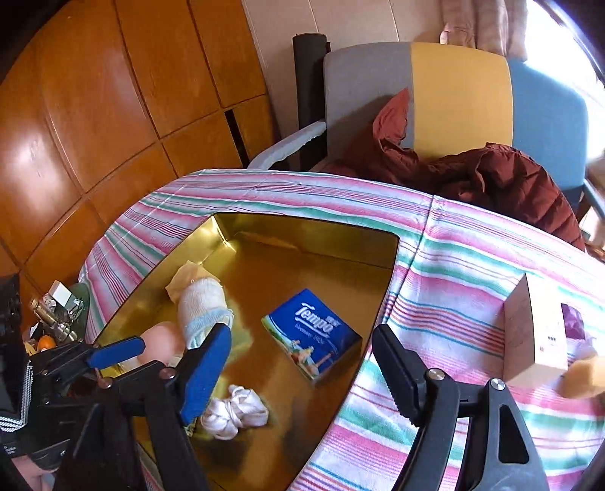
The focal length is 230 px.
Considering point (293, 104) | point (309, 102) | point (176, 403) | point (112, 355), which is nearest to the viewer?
point (176, 403)

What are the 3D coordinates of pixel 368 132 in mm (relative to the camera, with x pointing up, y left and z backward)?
(413, -211, -620)

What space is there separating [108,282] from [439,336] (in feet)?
1.889

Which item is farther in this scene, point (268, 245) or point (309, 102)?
point (309, 102)

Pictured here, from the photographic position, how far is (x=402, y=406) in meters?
0.068

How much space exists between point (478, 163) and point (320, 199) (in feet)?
1.214

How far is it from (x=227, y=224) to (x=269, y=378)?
23.9 cm

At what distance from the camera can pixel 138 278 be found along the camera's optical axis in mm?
351

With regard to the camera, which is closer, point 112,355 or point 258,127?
point 112,355

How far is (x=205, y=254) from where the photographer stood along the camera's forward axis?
33.3 cm

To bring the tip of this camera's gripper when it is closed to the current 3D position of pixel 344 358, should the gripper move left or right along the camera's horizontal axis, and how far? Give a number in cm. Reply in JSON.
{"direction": "right", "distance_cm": 3.2}

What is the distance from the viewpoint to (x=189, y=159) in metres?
0.888

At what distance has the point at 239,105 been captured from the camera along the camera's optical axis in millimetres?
988

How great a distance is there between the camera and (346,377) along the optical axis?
17.3cm

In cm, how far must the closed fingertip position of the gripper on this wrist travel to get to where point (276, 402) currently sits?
9.2

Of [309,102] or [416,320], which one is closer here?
[416,320]

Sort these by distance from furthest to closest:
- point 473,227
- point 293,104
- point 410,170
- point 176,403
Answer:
1. point 293,104
2. point 410,170
3. point 473,227
4. point 176,403

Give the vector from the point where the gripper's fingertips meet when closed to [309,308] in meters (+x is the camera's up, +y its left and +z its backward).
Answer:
(-0.001, -0.006, -0.065)

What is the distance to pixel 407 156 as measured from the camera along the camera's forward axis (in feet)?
1.691

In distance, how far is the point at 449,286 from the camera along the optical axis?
0.693 feet

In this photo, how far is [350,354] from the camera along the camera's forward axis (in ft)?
0.546

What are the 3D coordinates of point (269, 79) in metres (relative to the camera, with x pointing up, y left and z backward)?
(1.098, 0.184, -1.051)

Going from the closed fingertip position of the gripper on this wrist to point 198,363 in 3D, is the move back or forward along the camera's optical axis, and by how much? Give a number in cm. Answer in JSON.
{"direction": "back", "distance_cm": 5.0}

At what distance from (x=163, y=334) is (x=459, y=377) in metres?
0.288

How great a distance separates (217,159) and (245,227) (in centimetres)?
89.6

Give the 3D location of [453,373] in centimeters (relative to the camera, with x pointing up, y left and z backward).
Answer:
(-9.3, -13.0, -15.0)

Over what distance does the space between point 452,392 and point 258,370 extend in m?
0.174
